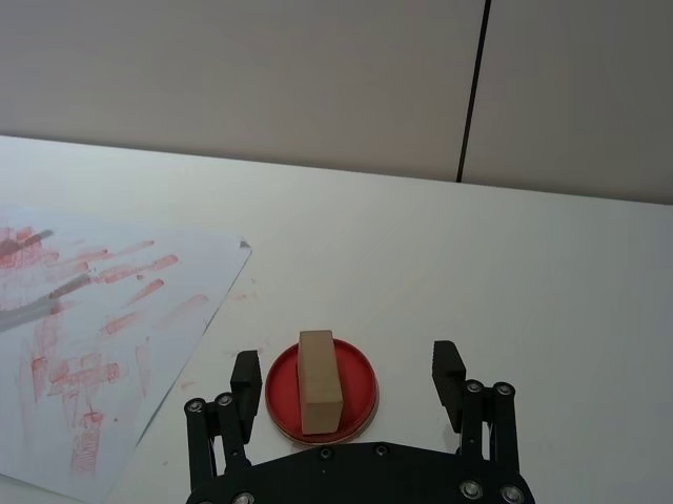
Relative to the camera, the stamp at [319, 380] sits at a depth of 8.4 in.
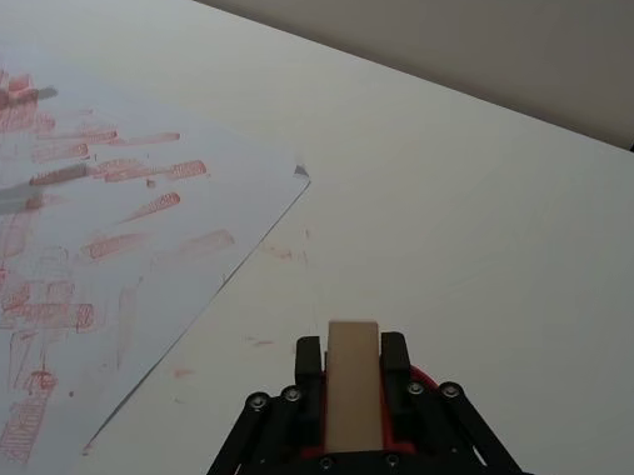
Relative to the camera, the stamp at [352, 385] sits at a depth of 6.0 in.
